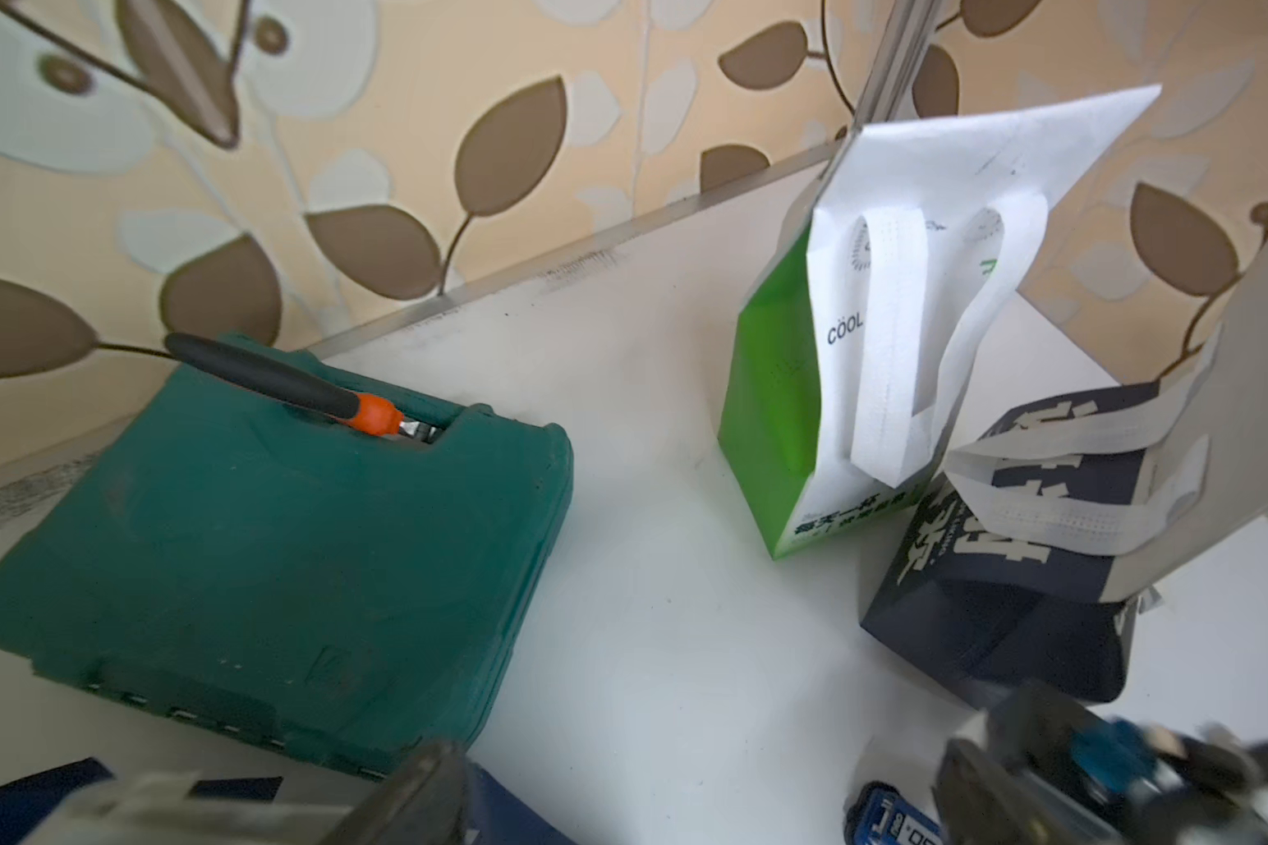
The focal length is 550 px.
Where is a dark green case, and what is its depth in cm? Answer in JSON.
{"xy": [278, 575], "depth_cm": 28.1}
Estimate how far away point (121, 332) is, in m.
0.350
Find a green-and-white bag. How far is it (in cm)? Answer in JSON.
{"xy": [870, 311], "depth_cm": 22.0}
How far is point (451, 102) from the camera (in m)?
0.370
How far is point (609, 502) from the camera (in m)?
0.386
